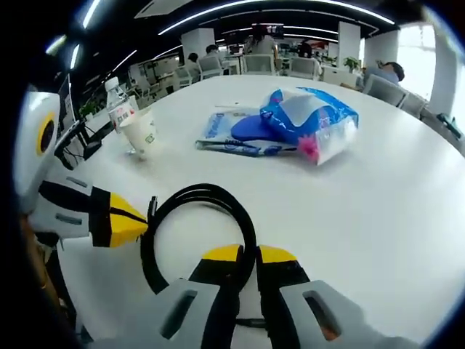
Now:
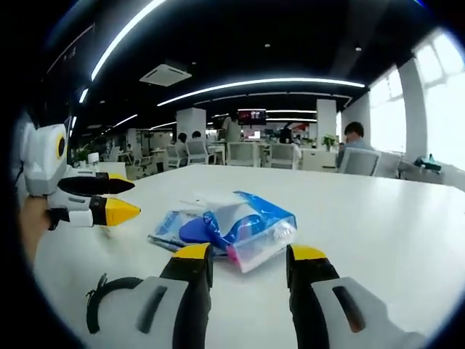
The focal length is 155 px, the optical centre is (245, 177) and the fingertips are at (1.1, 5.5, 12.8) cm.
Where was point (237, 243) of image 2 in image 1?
[319, 131]
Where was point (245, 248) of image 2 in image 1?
[324, 137]
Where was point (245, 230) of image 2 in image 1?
[324, 119]
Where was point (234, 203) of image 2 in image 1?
[304, 95]
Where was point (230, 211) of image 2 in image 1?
[303, 101]
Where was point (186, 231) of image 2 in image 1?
[240, 130]
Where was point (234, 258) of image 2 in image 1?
[309, 149]
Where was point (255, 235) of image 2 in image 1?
[333, 125]
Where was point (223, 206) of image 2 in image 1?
[294, 96]
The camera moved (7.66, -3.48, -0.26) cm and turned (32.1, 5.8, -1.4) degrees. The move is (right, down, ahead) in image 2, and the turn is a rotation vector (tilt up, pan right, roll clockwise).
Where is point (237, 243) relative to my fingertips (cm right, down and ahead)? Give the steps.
In image 1: (319, 131)
Lens distortion: too large to triangulate
Depth ≈ 17.2 cm
Right of the camera ≈ -0.9 cm
Down from the camera ≈ 7.8 cm
Offset = (right, down, depth) − fingertips = (-0.9, 7.8, 17.2) − (1.1, 5.5, 12.8) = (-2.0, 2.3, 4.4) cm
Would the fingertips close on that exact spot? no
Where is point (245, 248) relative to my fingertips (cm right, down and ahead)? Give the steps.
In image 1: (324, 137)
Lens distortion: too large to triangulate
Depth ≈ 17.4 cm
Right of the camera ≈ 0.0 cm
Down from the camera ≈ 8.6 cm
Offset = (right, down, depth) − fingertips = (0.0, 8.6, 17.4) − (1.1, 5.5, 12.8) = (-1.1, 3.1, 4.6) cm
Would the fingertips close on that exact spot? no
